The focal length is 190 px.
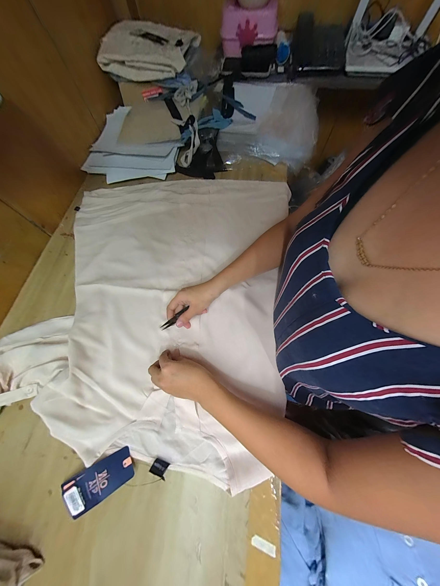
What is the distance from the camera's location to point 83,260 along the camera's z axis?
45.6 centimetres

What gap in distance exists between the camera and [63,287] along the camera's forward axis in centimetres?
44.4

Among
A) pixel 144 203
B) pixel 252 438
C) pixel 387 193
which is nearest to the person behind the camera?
pixel 387 193

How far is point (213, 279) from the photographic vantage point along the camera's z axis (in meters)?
0.361

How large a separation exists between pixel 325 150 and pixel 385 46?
0.349 metres

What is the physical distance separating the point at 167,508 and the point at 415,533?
310mm

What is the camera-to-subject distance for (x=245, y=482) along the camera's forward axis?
28.2 cm

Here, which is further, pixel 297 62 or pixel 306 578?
pixel 297 62

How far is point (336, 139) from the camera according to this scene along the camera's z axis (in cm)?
89.2

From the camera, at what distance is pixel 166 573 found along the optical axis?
0.867 ft

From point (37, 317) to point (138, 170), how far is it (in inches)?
18.23

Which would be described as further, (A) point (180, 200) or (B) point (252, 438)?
(A) point (180, 200)

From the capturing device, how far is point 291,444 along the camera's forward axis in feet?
0.761

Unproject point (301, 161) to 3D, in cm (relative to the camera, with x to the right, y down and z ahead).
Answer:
(24.1, -39.0, 55.2)

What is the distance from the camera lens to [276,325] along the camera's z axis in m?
0.339

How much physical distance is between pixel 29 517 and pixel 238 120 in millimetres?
975

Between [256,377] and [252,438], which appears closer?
[252,438]

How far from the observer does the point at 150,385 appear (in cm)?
35.2

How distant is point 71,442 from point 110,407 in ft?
0.225

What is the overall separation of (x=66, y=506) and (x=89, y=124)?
106.3cm

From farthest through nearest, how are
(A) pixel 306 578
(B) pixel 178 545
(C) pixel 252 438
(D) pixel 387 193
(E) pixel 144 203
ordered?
(E) pixel 144 203, (A) pixel 306 578, (B) pixel 178 545, (C) pixel 252 438, (D) pixel 387 193

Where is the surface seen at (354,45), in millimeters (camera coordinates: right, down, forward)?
(421, -776, 584)

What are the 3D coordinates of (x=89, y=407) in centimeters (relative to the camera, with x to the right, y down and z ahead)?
(-23.5, 20.6, 33.5)
